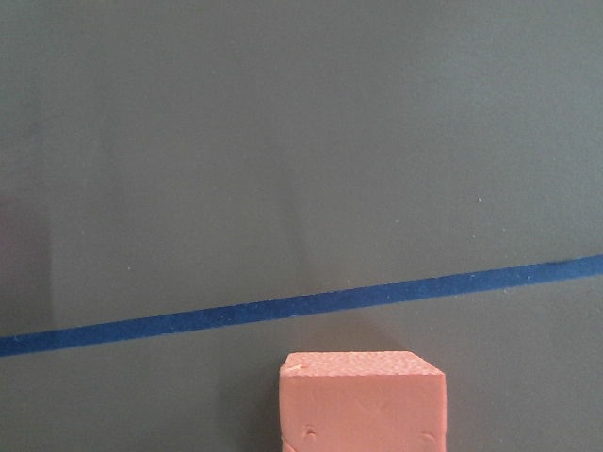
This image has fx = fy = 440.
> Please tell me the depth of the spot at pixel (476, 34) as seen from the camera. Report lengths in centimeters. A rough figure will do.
I'd estimate 24 centimeters.
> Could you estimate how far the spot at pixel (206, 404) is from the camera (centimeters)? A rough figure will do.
Depth: 21 centimeters.
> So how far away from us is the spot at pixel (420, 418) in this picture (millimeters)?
About 150 millimeters.
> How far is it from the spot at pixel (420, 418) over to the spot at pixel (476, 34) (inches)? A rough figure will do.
I'd say 8 inches.
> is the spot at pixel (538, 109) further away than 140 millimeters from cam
Yes.
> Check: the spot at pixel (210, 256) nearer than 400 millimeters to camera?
Yes.
